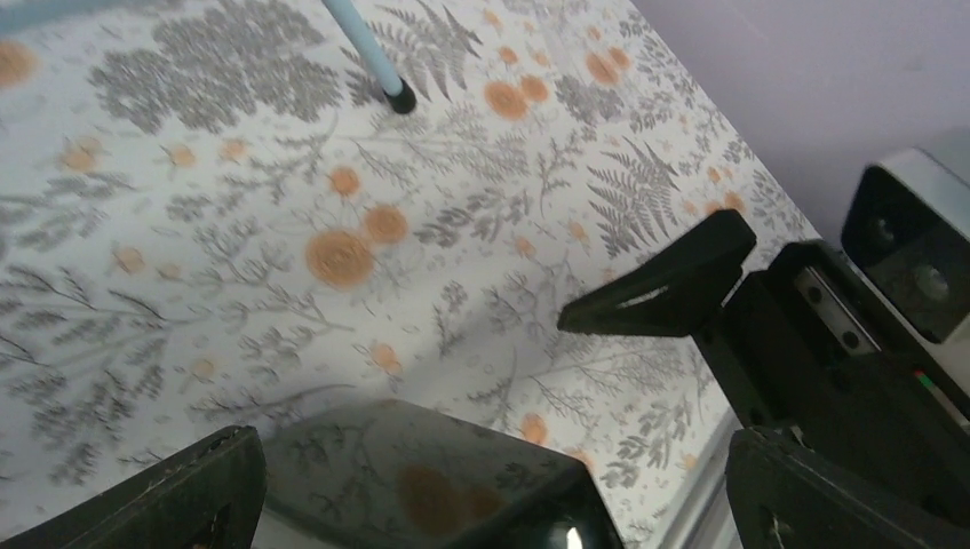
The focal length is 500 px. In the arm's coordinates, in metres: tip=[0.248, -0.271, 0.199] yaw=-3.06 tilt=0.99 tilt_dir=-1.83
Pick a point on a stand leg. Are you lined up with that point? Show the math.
Stand leg: pixel (398, 92)
Spot straight below the gripper: (325, 498)
Gap right in the image ~ 0.008 m
Gap up in the image ~ 0.256 m
Image right, in the arm's axes = (cos(yaw), sin(yaw)) = (cos(-3.06), sin(-3.06)) = (-0.997, -0.082)
Image up, in the arm's axes = (-sin(yaw), cos(yaw)) = (0.082, -0.997)
Move = gap right * image right + gap up * image up = 0.008 * (-0.997, -0.082) + 0.256 * (0.082, -0.997) = (0.013, -0.256) m
Target = tip + move = (0.248, -0.271) + (0.013, -0.256) = (0.261, -0.527) m
Length of the move = sqrt(0.013**2 + (-0.256)**2) = 0.256 m
Lined up (within 0.02 m)? 0.256 >= 0.02, so no
